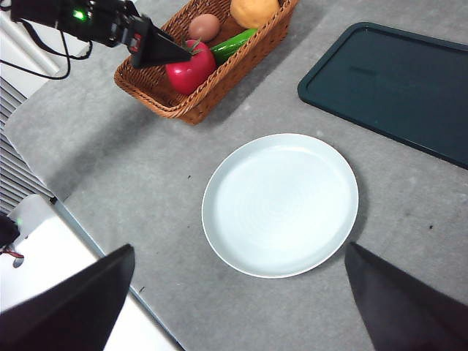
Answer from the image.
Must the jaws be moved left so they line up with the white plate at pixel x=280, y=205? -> No
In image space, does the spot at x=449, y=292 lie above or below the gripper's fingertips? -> Below
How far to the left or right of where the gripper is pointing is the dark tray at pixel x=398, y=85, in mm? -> Right: 204 millimetres
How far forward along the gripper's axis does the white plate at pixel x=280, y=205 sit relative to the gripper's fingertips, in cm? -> 25.2 centimetres
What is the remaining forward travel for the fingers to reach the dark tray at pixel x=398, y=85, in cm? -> 33.4 centimetres
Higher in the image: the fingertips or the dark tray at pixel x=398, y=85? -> The dark tray at pixel x=398, y=85
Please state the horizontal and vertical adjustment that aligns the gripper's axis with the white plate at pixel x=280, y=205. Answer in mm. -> Right: 48 millimetres and down: 106 millimetres
